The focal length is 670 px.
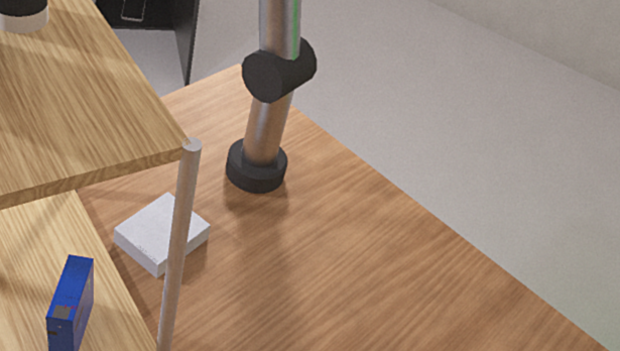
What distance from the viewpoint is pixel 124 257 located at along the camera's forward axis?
2.523ft

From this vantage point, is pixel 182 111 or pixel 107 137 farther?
pixel 182 111

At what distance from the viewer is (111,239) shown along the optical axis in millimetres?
783

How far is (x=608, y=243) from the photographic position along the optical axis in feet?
6.960

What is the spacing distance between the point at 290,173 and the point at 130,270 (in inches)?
10.59

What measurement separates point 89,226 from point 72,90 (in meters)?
0.320

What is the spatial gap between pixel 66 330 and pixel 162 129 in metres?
0.248

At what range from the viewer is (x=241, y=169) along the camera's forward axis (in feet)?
2.832

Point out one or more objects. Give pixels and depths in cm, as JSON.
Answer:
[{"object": "box", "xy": [154, 234], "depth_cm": 76.9}]

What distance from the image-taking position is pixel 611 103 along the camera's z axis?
2.703 m

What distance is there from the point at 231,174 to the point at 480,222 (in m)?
1.339

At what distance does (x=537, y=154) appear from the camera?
236.1cm

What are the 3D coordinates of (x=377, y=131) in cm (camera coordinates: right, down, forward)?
(22.4, -14.6, 225.4)

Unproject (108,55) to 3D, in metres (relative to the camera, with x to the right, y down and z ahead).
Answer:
(-0.159, -0.094, 0.524)

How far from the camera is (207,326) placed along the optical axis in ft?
2.401

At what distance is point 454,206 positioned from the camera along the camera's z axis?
2.083 meters
